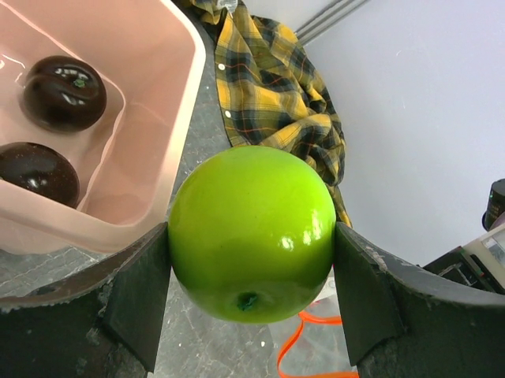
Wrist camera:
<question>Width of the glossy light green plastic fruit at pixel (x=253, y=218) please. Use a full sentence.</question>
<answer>To fit around the glossy light green plastic fruit at pixel (x=253, y=218), the fingers should spread 6.7 centimetres.</answer>
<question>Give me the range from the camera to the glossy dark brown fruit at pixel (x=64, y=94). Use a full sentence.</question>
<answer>The glossy dark brown fruit at pixel (x=64, y=94) lies at roughly 25.3 centimetres from the camera.</answer>
